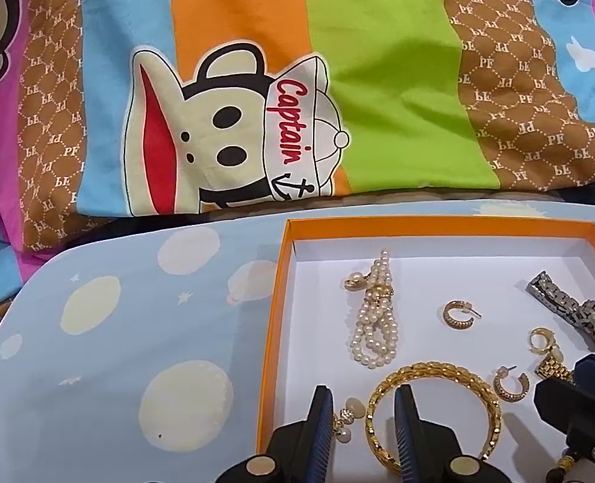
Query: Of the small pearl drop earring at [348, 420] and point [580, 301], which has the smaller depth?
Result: The small pearl drop earring at [348, 420]
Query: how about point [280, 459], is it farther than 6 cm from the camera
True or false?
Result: True
